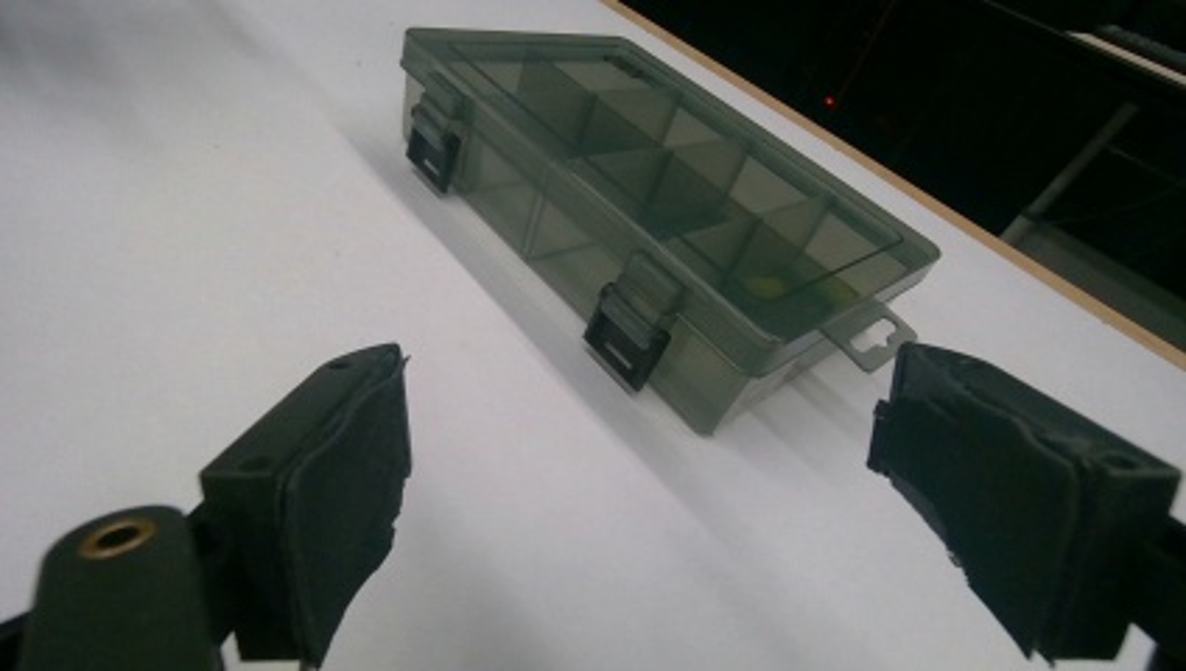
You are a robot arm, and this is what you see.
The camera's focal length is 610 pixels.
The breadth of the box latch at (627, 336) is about 2.6 cm.
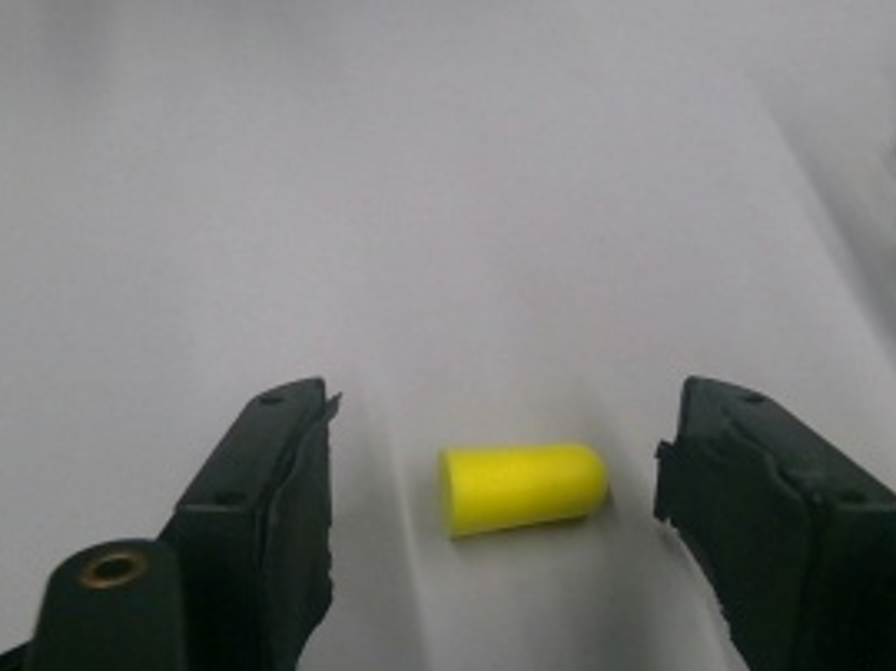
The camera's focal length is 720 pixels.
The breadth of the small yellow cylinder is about 1.0 cm.
